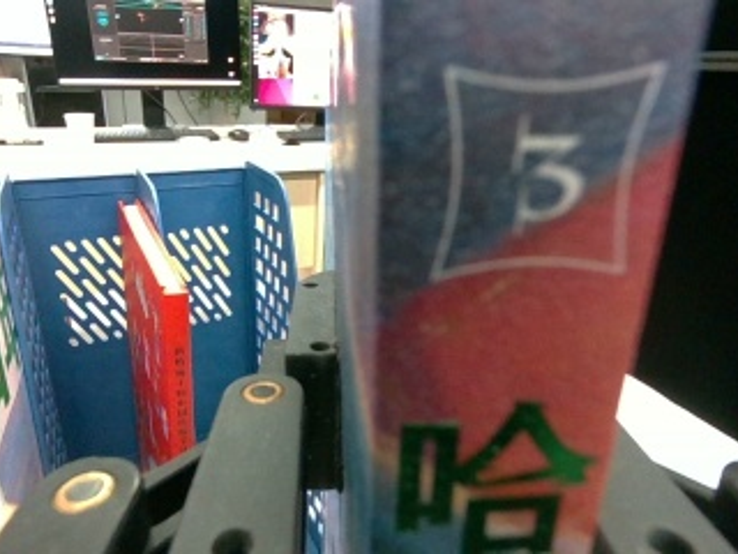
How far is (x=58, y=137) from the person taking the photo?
1445mm

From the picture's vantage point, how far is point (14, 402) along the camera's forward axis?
0.772 feet

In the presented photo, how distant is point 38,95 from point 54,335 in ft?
12.343

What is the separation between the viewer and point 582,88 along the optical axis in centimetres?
3.7

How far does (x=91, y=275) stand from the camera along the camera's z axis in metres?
0.364

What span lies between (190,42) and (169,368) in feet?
5.591

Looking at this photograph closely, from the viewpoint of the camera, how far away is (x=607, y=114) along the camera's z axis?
0.038 metres

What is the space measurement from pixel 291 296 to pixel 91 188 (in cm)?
16.3

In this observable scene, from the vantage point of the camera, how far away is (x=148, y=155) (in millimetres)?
1320

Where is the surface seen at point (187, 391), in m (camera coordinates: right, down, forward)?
(-0.089, 0.056, 0.240)

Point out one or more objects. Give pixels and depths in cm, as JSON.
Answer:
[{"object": "rack", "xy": [93, 278], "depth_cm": 36.5}, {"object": "thin red book", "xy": [160, 335], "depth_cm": 24.1}]

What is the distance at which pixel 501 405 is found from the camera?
0.046 meters

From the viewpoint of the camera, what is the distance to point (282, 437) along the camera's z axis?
0.065 metres

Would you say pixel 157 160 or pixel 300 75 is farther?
pixel 300 75

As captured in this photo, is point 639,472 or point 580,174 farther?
point 639,472

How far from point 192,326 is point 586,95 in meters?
0.422

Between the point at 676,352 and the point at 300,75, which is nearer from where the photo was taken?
the point at 676,352

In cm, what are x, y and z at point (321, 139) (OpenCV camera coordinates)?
(-16.6, -47.6, 172.3)
